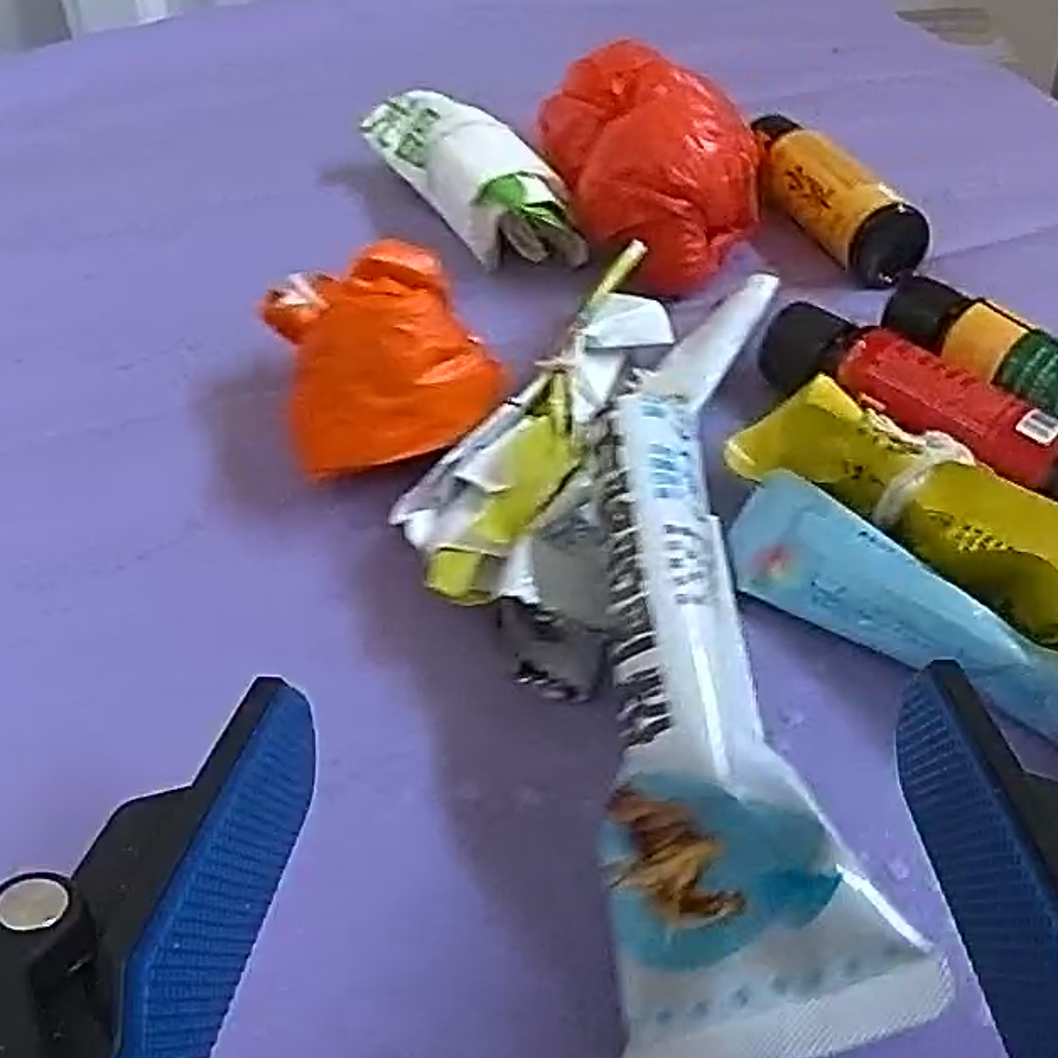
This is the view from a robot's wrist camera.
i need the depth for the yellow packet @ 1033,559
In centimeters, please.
Looks like 15.1 centimeters.
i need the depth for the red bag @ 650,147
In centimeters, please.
Looks like 23.3 centimeters.
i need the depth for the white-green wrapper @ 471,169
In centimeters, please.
Looks like 25.0 centimeters.
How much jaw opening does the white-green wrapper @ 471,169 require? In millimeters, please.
Probably around 28 millimeters.
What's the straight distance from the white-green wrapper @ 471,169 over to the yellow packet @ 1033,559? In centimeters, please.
16.4 centimeters
